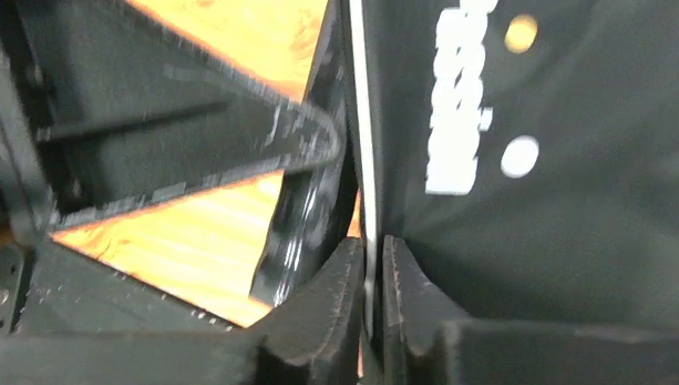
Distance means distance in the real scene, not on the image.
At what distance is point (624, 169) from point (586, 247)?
26 millimetres

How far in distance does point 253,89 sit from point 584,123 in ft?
0.325

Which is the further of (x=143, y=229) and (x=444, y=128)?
(x=143, y=229)

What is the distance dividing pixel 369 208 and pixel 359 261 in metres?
0.024

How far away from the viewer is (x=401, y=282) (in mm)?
103

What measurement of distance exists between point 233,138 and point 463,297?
0.085 meters

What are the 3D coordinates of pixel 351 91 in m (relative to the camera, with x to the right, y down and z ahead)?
(0.004, -0.031, 0.146)

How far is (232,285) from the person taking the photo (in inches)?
10.20

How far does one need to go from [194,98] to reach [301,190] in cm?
4.2

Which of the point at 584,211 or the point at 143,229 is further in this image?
the point at 143,229

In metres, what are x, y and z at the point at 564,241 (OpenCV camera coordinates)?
(0.069, 0.015, 0.140)

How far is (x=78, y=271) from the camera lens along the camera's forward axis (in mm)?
325

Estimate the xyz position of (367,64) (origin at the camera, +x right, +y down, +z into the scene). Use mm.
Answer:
(9, -39, 144)

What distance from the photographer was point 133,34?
13.2 centimetres

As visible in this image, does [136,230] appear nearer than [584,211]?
No

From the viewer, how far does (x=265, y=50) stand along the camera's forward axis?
261 mm

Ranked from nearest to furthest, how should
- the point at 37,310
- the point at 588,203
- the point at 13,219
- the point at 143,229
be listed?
the point at 13,219, the point at 588,203, the point at 143,229, the point at 37,310

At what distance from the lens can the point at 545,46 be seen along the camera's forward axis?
0.460 feet

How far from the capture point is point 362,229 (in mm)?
142

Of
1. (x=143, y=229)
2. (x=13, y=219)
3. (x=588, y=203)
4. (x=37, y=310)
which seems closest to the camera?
(x=13, y=219)

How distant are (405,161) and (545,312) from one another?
6.4cm

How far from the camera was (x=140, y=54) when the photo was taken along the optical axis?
13.3 centimetres

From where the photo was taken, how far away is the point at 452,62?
0.146 meters
